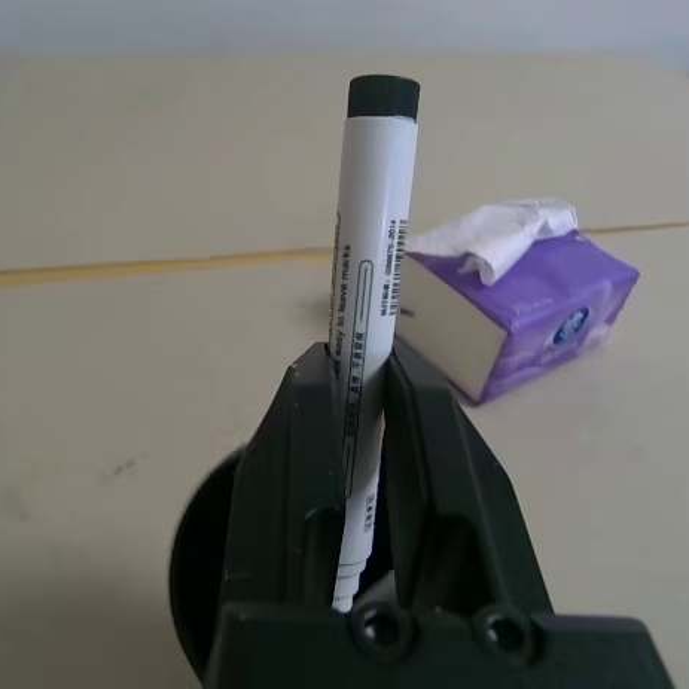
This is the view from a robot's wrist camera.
Measuring each object's horizontal distance from the right edge of the image, which is closer, the blue oval logo or the black cap @ (375, 94)?
the blue oval logo
Which way should the gripper drift, left or right, to steer clear of the blue oval logo?
left
Moving straight at a fixed speed, which of the blue oval logo or the black cap @ (375, 94) would take the camera fewer seconds to touch?
the black cap
